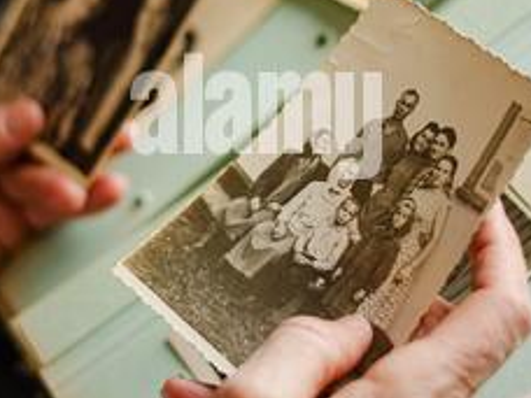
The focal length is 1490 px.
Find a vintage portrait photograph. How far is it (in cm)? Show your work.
Position in the image: (345, 196)
Edge pixels: (173, 327), (508, 70)
Size in pixels = √((508 − 173)² + (327 − 70)²) = 422 px
Physical size ≈ 12.1 cm
Depth = focal length × physical size ÷ size in pixels = 1490 × 12.1 ÷ 422 = 42.7 cm
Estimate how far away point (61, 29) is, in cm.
56.6
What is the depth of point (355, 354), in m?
0.41
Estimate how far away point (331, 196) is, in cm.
43.1
